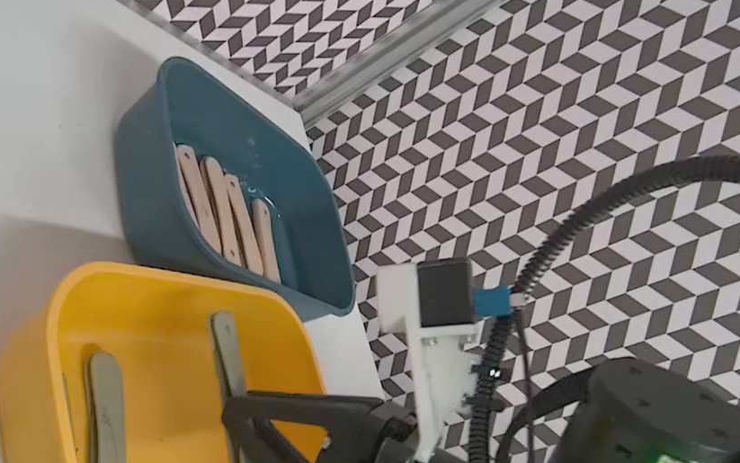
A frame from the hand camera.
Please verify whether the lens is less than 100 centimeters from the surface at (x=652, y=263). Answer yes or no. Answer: Yes.
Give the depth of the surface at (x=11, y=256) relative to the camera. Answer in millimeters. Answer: The camera is 323 millimeters from the surface at (x=11, y=256).
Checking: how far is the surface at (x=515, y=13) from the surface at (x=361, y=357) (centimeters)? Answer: I'd say 42.9 centimeters.
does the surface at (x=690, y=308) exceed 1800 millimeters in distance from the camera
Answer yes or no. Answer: No.
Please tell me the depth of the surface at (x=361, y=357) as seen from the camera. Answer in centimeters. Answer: Around 72.3 centimeters.
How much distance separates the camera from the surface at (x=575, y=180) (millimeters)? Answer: 773 millimeters from the camera.
